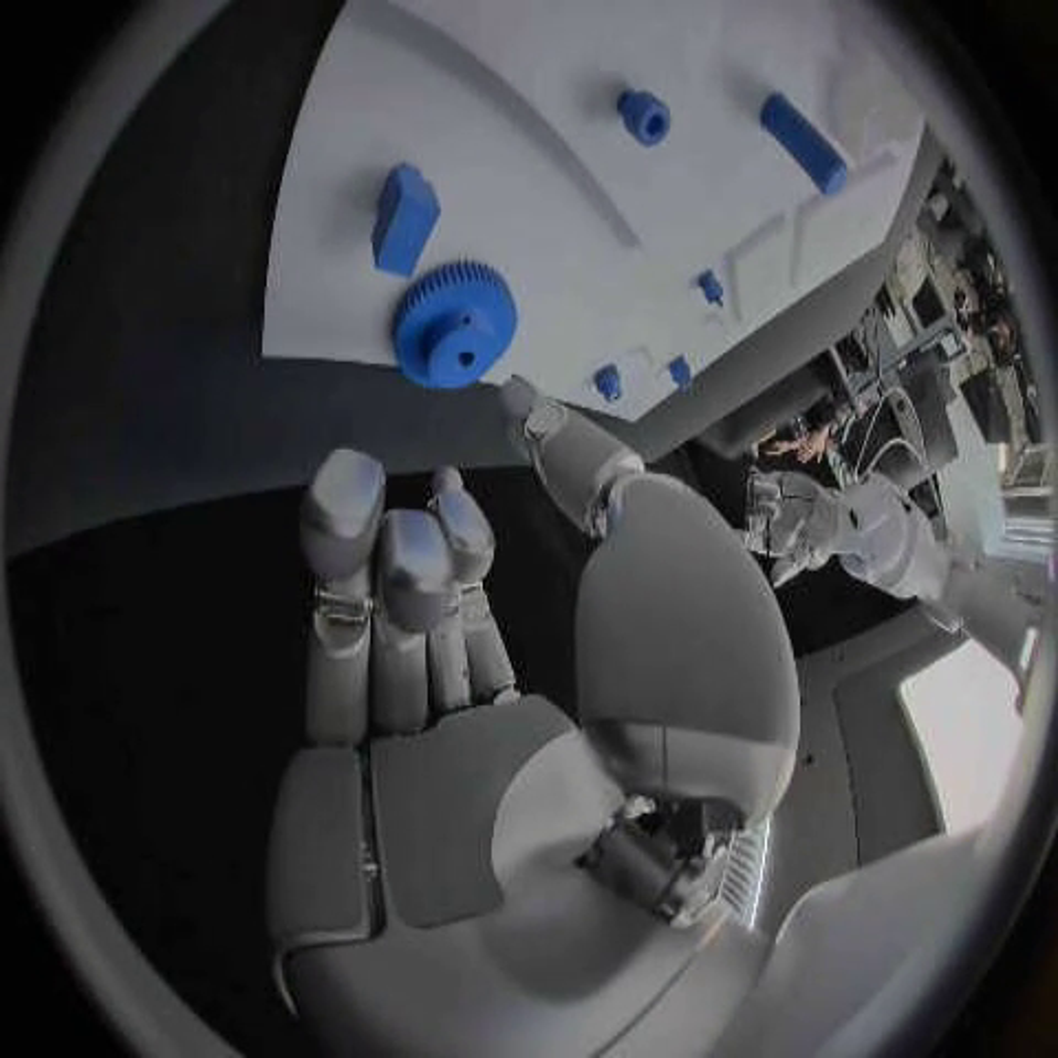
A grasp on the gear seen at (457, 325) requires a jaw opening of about 0.061 metres.
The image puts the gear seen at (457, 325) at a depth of 0.118 metres.
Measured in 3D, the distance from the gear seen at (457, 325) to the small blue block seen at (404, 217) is 0.058 metres.
